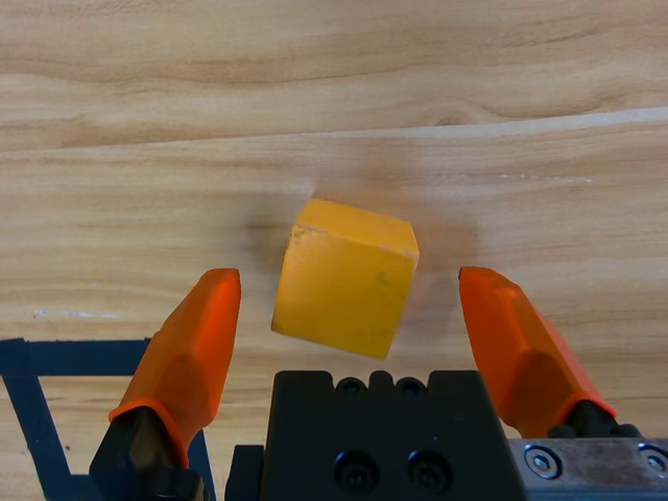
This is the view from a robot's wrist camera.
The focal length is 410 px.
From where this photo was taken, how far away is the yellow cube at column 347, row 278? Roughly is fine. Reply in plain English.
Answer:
5 in, roughly.
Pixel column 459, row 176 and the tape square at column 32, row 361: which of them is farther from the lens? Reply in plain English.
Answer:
Probably the tape square at column 32, row 361.
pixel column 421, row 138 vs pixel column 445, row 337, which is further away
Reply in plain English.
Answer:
Pixel column 445, row 337, I'd say.
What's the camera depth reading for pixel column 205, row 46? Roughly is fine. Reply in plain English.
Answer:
Roughly 6 in from the viewpoint.
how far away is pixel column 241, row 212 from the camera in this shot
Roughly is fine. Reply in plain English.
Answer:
Estimated at 6 in.
